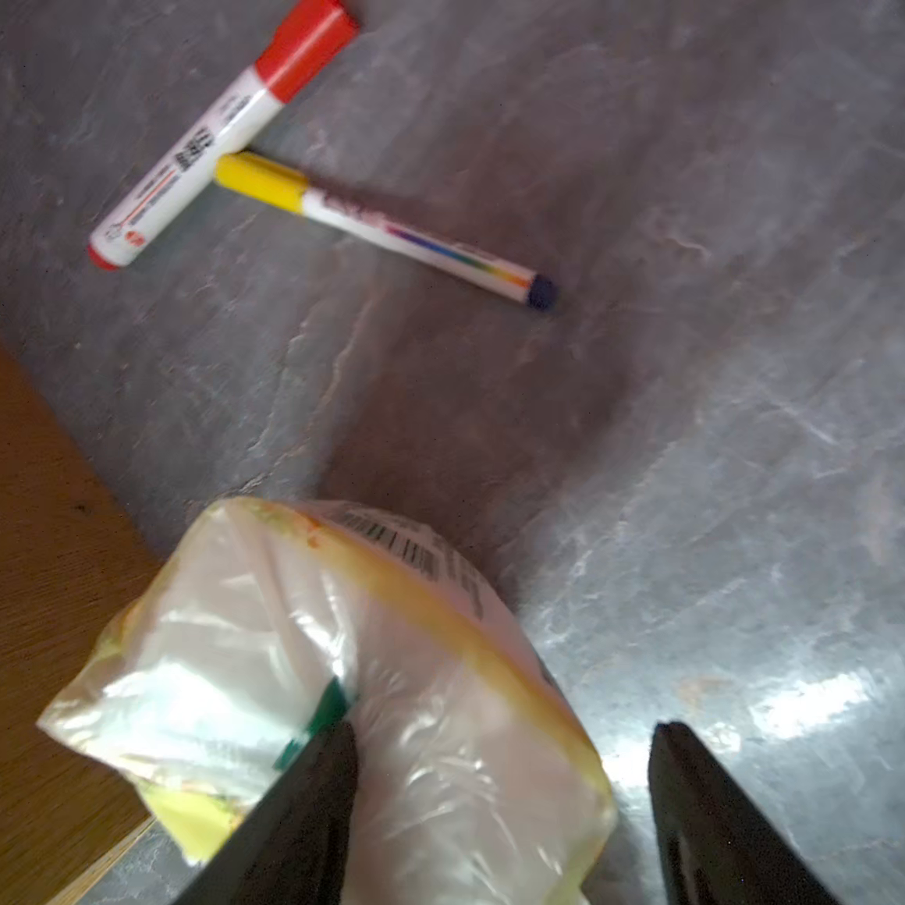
> In the camera on the hand, the yellow-capped marker at (264, 180) is how much up or down from the gripper center line, in meters? Use a full sentence.
Aligning the fingers with the yellow-capped marker at (264, 180), as seen in the wrist camera, takes a vertical move of 0.087 m up.
> In the camera on the hand, the red-capped marker at (316, 30) is how much up or down from the gripper center line, in meters? Use a full sentence.
Aligning the fingers with the red-capped marker at (316, 30), as seen in the wrist camera, takes a vertical move of 0.130 m up.
> How far in front of the end effector tip, along its axis, is the yellow-capped marker at (264, 180), in meters? Use a full sentence.
The gripper's remaining advance to be level with the yellow-capped marker at (264, 180) is 0.157 m.
> What's the approach-axis offset to the red-capped marker at (316, 30) from the fingertips, in meters? Use a full sentence.
In the pointing direction, the distance still to close between the jaws and the red-capped marker at (316, 30) is 0.160 m.
> How far do I shift left or right to line up with the yellow-capped marker at (264, 180), in meters? Use a full sentence.
The side offset from the fingertips to the yellow-capped marker at (264, 180) works out to 0.089 m left.
